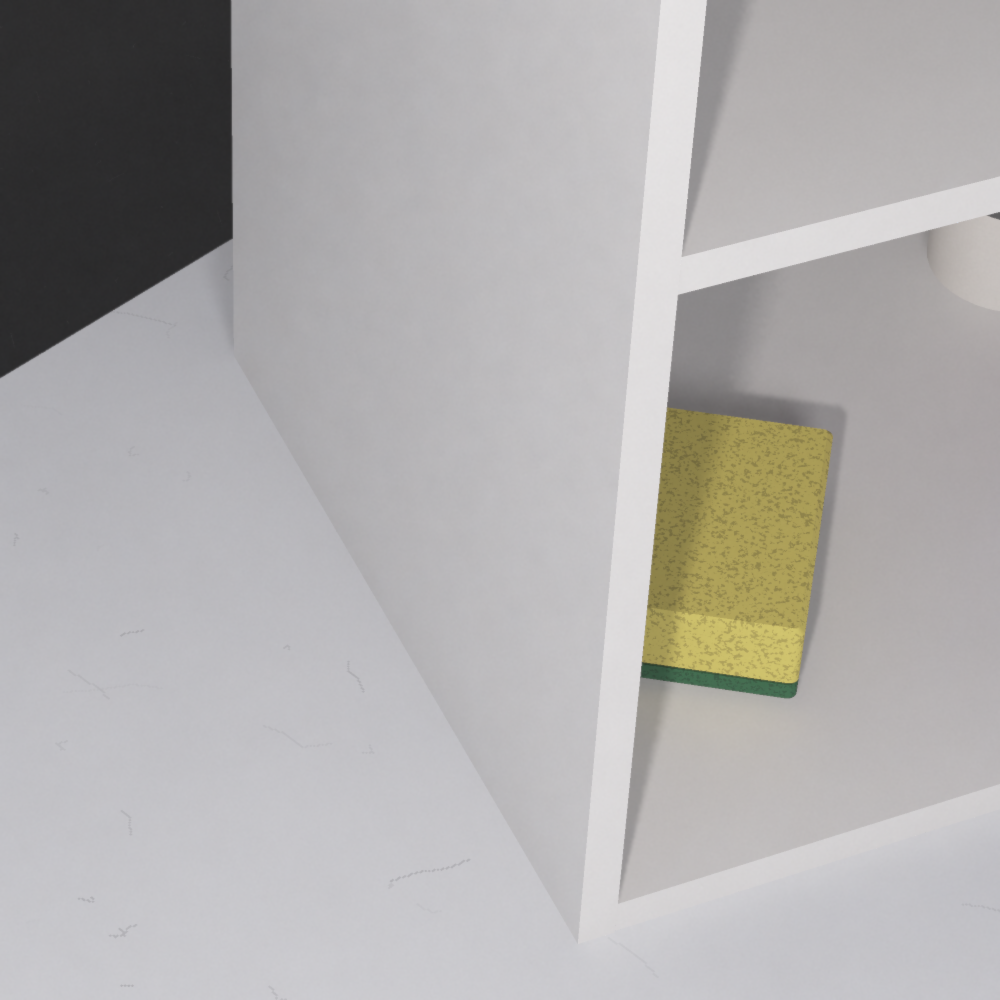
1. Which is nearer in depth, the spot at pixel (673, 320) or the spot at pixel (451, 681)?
The spot at pixel (673, 320)
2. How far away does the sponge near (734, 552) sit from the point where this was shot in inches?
46.8 in
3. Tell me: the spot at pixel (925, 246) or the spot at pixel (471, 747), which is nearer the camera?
The spot at pixel (471, 747)
